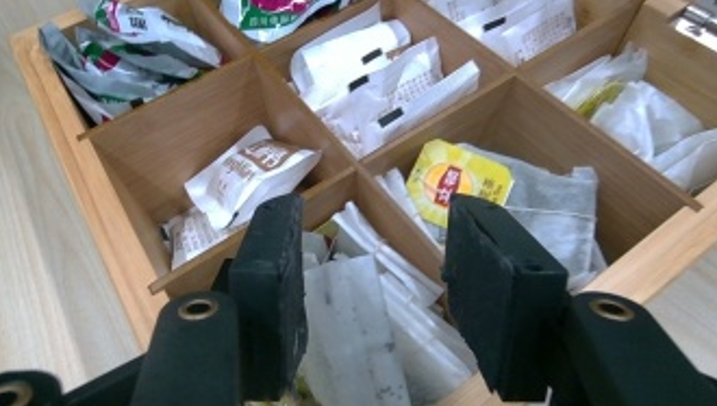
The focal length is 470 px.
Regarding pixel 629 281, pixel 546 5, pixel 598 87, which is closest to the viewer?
pixel 629 281

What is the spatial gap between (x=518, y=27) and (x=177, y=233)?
16.7 centimetres

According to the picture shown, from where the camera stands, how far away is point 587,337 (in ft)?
0.208

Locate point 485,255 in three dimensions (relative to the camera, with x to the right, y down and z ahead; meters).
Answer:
(0.021, 0.009, 0.080)

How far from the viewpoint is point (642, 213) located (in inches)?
6.12

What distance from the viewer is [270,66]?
0.574ft

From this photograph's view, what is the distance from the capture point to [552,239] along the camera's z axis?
155mm

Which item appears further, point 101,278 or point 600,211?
point 101,278

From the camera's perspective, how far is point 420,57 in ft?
0.631

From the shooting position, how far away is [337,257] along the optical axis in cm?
15.4

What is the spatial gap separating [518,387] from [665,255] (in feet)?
0.269

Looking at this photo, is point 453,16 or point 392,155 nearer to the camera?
point 392,155

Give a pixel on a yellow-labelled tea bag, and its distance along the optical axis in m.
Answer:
[457,172], 0.161 m

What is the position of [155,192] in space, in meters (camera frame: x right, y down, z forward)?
(-0.088, -0.005, 0.198)

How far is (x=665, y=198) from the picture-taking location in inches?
5.75

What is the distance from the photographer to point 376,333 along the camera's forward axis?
11.3cm

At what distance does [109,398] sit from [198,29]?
0.196m

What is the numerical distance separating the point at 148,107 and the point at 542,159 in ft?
0.478
